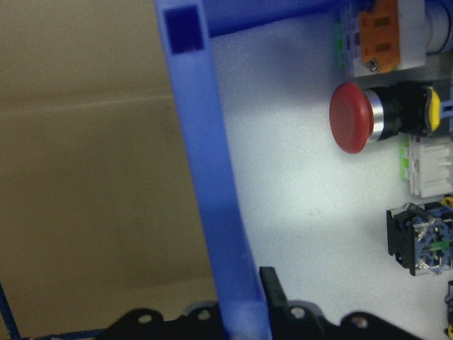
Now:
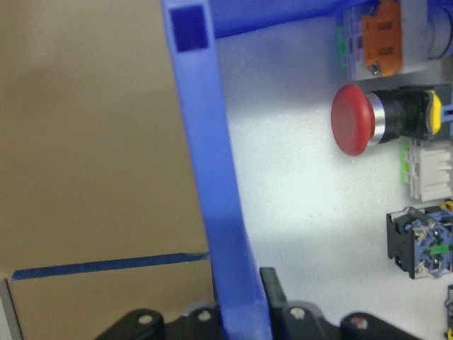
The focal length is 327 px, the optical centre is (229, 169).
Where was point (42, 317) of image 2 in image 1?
out of view
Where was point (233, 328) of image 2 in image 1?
moved
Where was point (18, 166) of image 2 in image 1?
out of view
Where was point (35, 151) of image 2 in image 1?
out of view
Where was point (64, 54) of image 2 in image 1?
out of view
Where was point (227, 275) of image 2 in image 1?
moved
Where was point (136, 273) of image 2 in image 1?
out of view
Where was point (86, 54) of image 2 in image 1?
out of view
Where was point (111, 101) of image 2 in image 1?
out of view
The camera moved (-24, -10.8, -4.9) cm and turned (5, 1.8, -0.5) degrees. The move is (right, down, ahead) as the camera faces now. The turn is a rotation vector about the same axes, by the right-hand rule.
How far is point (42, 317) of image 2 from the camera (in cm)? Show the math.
In image 1: out of view, so can't triangulate
Estimated depth ≈ 30.7 cm
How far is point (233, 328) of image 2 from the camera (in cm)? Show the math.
In image 1: it moved, so can't triangulate
Estimated depth ≈ 10.8 cm
